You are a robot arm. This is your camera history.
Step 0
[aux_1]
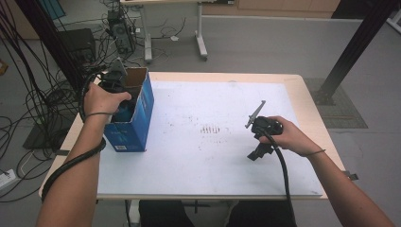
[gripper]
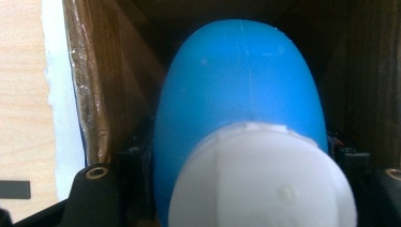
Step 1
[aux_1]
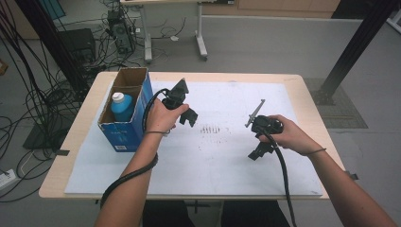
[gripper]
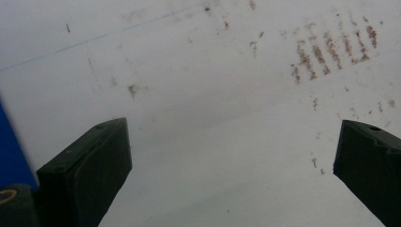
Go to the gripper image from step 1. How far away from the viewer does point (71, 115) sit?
160 millimetres.
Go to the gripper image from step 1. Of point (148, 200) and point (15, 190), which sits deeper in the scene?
Point (148, 200).
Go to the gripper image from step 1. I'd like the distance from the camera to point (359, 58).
169 millimetres.
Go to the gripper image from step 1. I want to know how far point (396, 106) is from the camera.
174 millimetres.
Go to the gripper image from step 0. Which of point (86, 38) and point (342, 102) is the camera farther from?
Point (342, 102).
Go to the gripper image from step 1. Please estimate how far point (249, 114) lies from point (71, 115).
123 millimetres.
